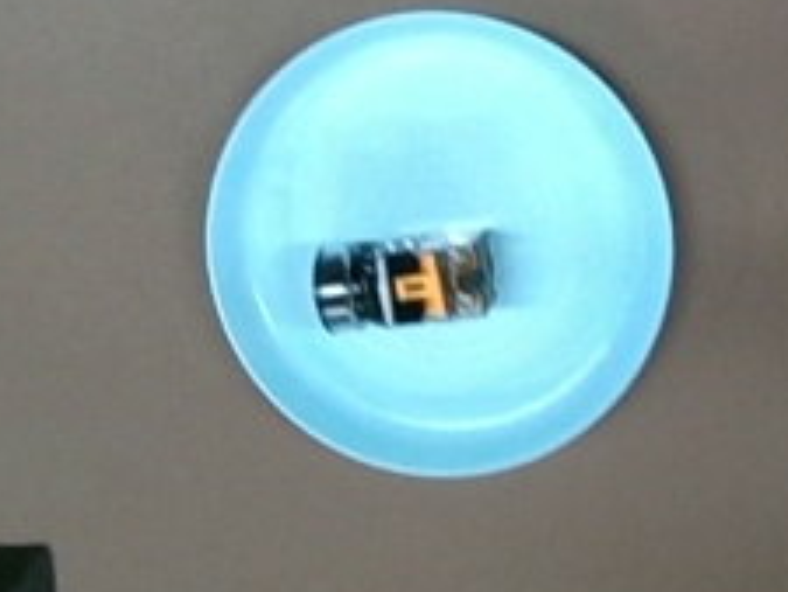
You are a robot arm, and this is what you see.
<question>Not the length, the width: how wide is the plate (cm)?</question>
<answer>18.6 cm</answer>
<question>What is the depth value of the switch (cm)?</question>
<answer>51.8 cm</answer>
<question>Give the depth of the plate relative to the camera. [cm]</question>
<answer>53.9 cm</answer>
